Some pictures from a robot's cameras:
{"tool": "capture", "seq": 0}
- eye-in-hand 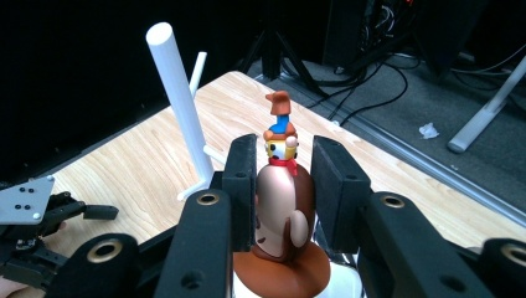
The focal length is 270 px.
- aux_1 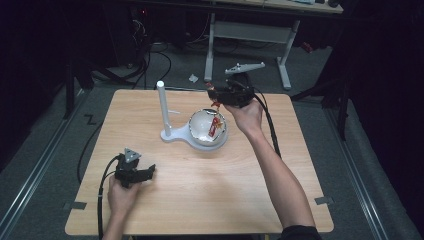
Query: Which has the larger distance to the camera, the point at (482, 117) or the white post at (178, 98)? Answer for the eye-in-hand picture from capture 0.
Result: the point at (482, 117)
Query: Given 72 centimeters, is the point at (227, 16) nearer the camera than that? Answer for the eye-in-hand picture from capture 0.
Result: no
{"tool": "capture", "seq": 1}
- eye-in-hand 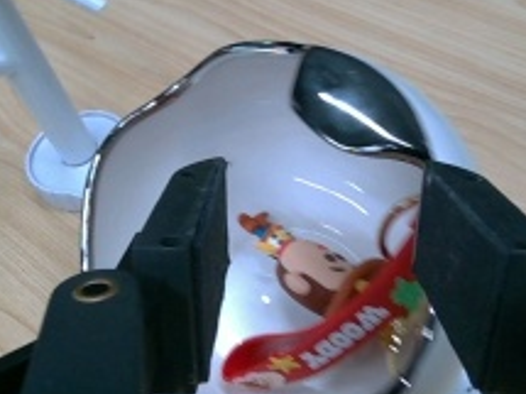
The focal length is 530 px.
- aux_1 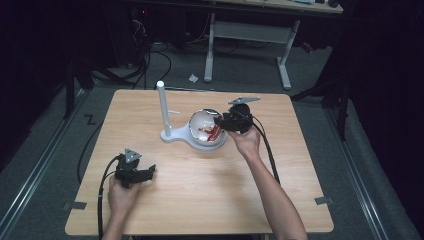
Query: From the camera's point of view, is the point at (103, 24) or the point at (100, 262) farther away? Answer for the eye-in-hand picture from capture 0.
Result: the point at (103, 24)
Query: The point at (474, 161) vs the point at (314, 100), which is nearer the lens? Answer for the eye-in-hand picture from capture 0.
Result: the point at (474, 161)
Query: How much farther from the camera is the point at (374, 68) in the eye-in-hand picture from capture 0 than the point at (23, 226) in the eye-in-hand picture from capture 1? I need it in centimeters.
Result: 134.7 centimeters
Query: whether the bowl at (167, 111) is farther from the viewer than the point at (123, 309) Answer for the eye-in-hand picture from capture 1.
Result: yes
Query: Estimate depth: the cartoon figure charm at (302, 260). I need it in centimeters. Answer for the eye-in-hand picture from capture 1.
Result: roughly 19.2 centimeters
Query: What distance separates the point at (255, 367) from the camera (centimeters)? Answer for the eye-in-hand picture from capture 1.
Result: roughly 15.6 centimeters
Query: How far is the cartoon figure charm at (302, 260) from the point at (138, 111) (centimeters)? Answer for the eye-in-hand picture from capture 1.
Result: roughly 8.0 centimeters
